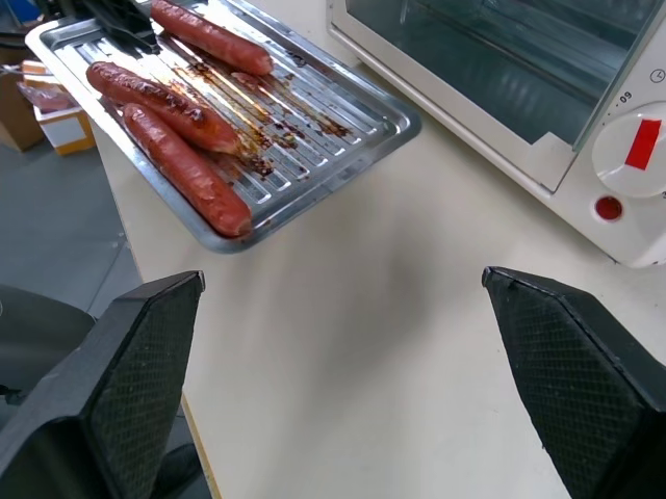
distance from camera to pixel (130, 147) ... 209 millimetres.
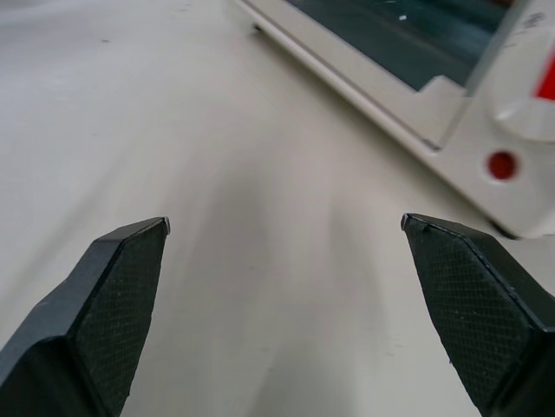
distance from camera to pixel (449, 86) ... 162 millimetres.
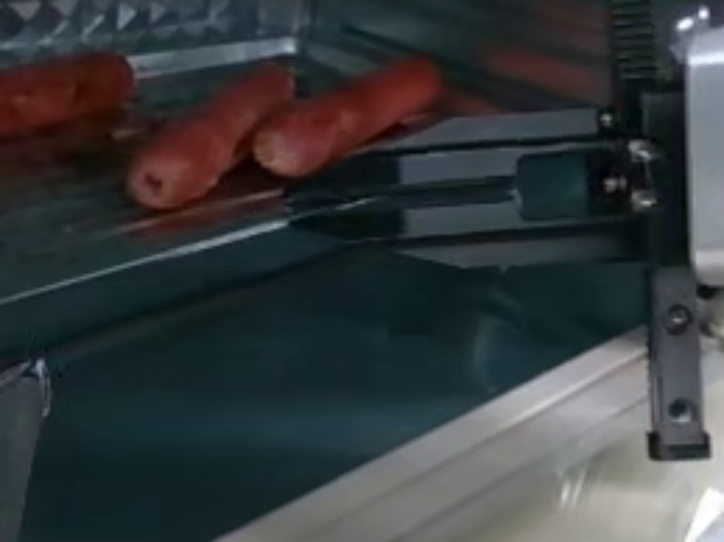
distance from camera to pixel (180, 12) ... 465 millimetres.
